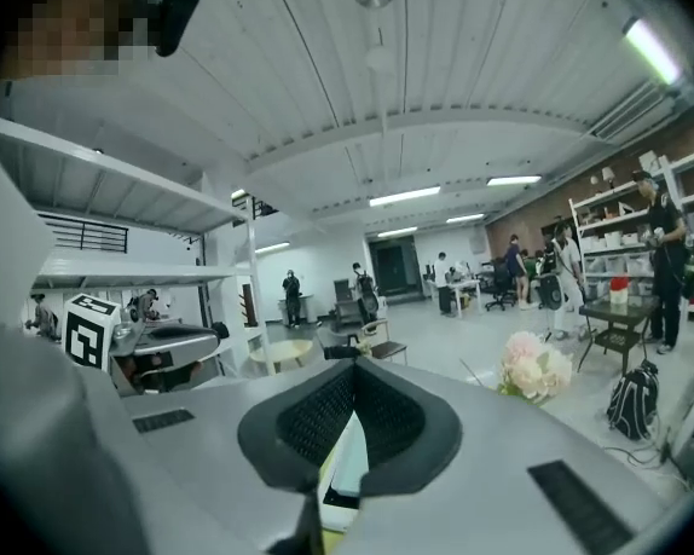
[INFO] distance the surface at column 348, row 271 to the surface at column 427, row 152: 3.15 m
[INFO] the surface at column 348, row 271 depth: 4.64 m
[INFO] measured depth of the surface at column 293, row 169: 2.32 m
[INFO] depth to the surface at column 380, row 262: 4.99 m
[INFO] Euclidean distance the surface at column 380, row 262 to the surface at column 331, row 179: 2.79 m
[INFO] the surface at column 188, row 231 / the surface at column 293, row 169 distance: 1.67 m
[INFO] distance camera to the surface at column 331, row 179: 2.78 m
